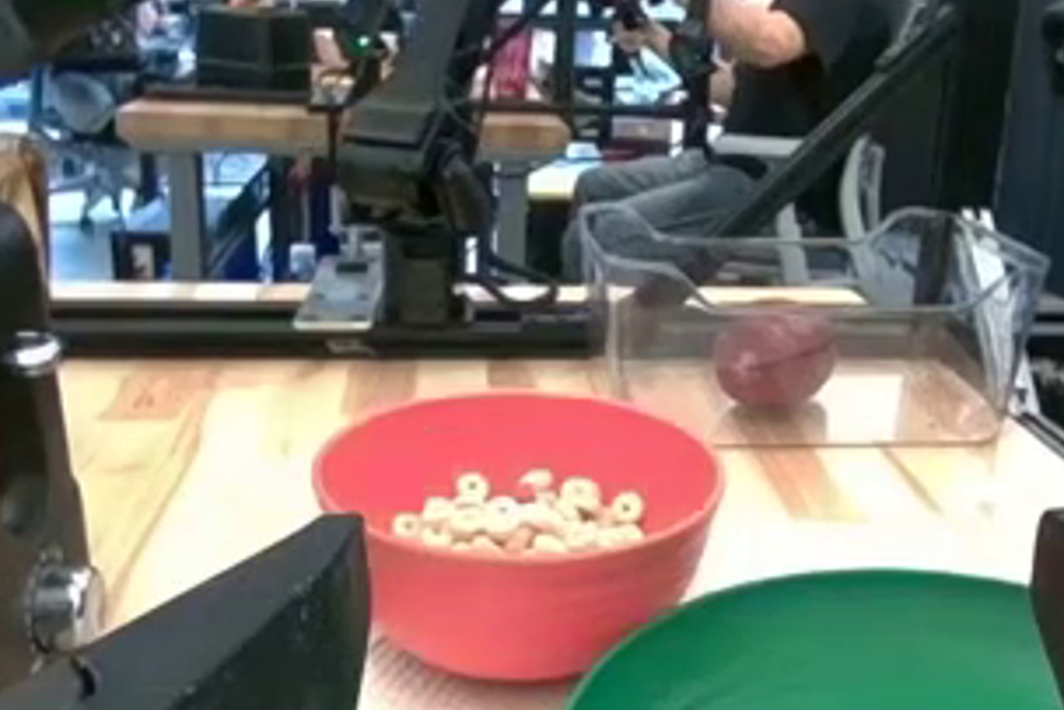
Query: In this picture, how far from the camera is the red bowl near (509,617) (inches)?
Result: 14.6 in from the camera.
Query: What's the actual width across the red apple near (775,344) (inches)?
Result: About 2.7 in.
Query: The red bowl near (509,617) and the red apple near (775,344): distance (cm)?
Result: 31.7 cm or so.
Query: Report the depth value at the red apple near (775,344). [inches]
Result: 25.4 in or so.
